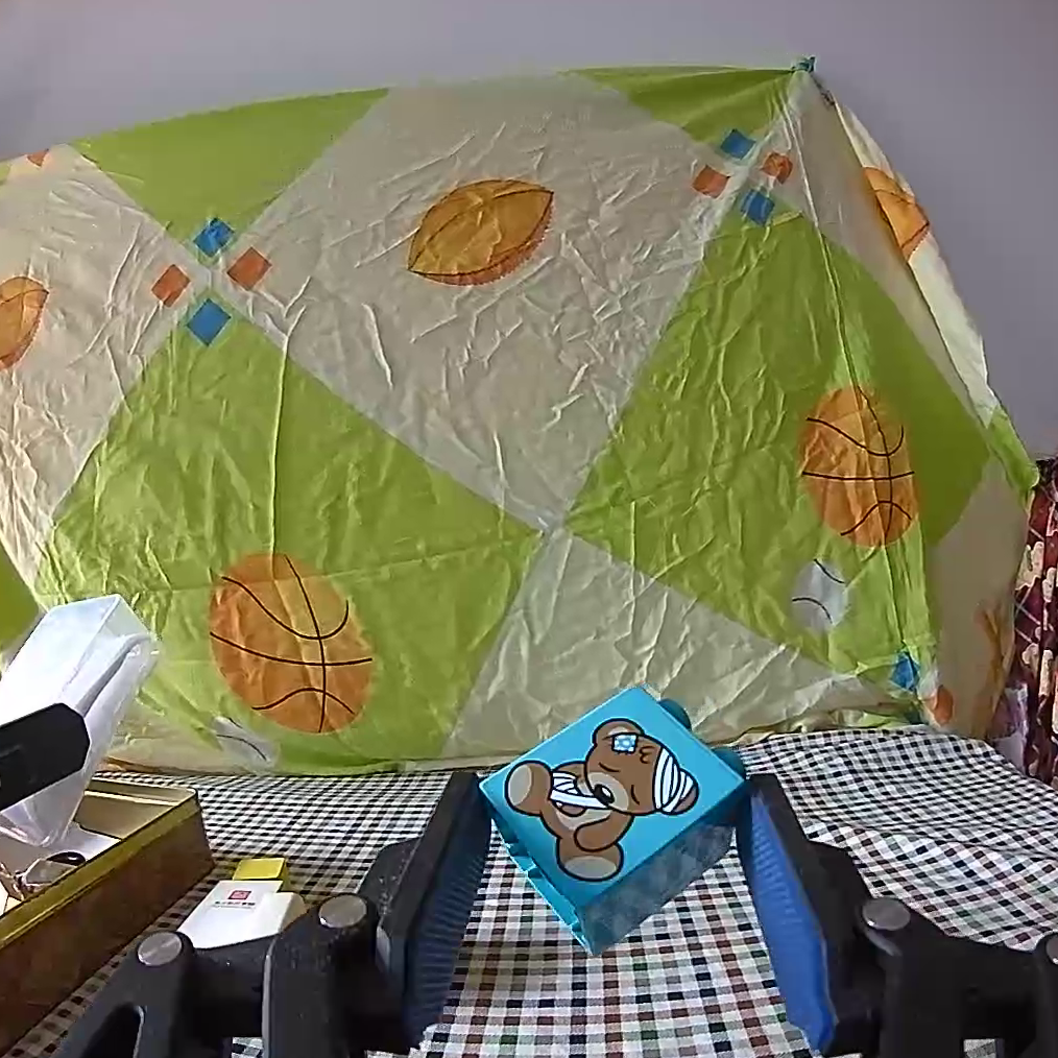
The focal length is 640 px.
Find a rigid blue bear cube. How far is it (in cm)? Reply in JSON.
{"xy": [616, 810], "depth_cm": 10.6}
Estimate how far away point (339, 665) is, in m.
0.510
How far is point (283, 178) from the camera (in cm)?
46.6
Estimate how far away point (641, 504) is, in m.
0.548
